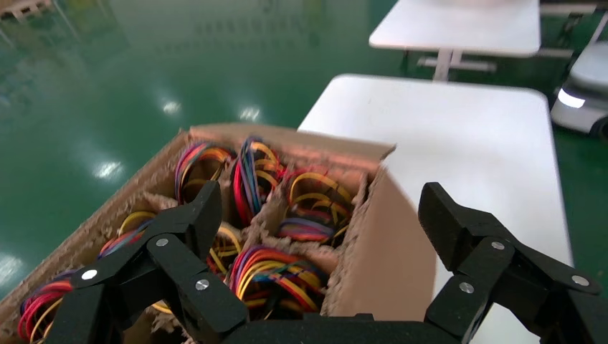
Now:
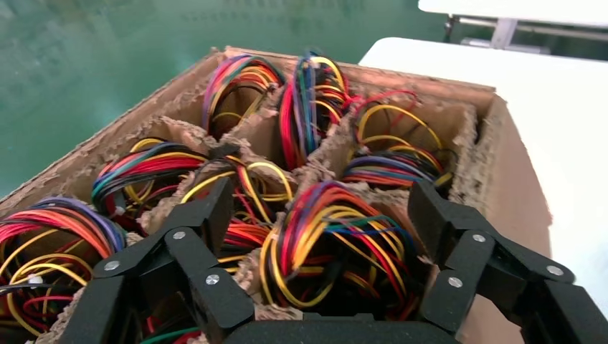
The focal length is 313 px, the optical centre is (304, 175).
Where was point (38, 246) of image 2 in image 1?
[60, 306]
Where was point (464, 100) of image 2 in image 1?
[360, 168]
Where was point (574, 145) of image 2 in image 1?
[493, 166]
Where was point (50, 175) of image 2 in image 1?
[63, 251]
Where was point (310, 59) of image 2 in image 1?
[250, 144]
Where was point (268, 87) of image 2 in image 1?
[224, 160]
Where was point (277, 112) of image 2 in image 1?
[230, 183]
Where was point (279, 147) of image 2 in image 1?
[235, 208]
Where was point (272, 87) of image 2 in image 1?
[227, 160]
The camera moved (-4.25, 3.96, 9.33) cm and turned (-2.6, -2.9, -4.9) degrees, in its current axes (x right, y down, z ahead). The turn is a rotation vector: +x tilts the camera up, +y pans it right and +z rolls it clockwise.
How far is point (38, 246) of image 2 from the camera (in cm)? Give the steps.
Match in image 1: (60, 306)
Lens distortion: small
With the camera's turn undone = (60, 306) rotated by (2.6, 2.9, 4.9) degrees = (79, 266)
Parallax in x = 79 − 38 = 41 px
Pixels from centre = 79 − 304 = -225 px
Depth = (focal length × move right − pixels from centre × move ahead) ÷ parallax = (313 × (-4.25) − (-225) × 9.33) ÷ 41 = (-1330.25 − (-2099.25)) ÷ 41 = 769 ÷ 41 = 18.8 cm
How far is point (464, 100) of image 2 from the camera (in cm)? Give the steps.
Match in image 1: (360, 168)
Lens distortion: small
With the camera's turn undone = (360, 168) rotated by (2.6, 2.9, 4.9) degrees = (378, 159)
Parallax in x = 378 − 464 = -86 px
Pixels from centre = 378 − 304 = 74 px
Depth = (focal length × move right − pixels from centre × move ahead) ÷ parallax = (313 × (-4.25) − 74 × 9.33) ÷ (-86) = (-1330.25 − 690.42) ÷ (-86) = -2020.67 ÷ (-86) = 23.5 cm
